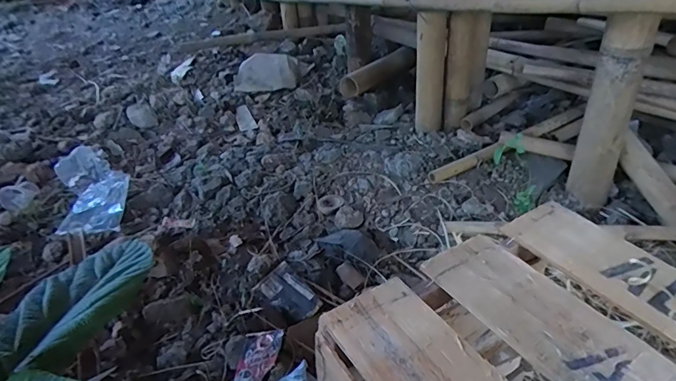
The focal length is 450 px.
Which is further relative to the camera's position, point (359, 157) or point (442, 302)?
point (359, 157)

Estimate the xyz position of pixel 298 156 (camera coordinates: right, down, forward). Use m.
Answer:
(-0.120, -0.104, 1.365)

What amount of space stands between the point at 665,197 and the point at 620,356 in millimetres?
853

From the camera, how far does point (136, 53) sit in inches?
92.61

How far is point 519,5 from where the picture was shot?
35.21 inches

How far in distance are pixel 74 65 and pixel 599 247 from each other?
2.550 meters

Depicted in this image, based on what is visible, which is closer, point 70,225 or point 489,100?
point 70,225

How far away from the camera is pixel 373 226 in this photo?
1131mm

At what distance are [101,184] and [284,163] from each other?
49.5 centimetres

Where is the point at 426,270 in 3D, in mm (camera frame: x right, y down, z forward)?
(94, 84, 476)

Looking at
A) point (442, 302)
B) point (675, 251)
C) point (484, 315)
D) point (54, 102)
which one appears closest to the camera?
point (484, 315)

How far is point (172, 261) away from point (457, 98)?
92.6 cm

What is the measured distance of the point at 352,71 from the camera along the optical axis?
1702 millimetres

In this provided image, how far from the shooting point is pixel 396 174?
1264 millimetres

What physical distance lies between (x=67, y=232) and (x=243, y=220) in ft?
1.353

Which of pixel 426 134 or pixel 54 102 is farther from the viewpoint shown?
pixel 54 102

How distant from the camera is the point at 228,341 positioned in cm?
87.4

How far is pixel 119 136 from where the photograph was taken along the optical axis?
5.065 feet

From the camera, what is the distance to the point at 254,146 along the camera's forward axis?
1.434 metres

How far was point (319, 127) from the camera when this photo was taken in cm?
149.1

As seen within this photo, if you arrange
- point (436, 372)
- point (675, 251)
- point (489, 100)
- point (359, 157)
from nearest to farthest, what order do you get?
point (436, 372) → point (675, 251) → point (359, 157) → point (489, 100)

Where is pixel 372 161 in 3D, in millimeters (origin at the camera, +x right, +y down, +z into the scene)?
(101, -83, 1318)

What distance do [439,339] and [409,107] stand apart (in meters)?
1.276
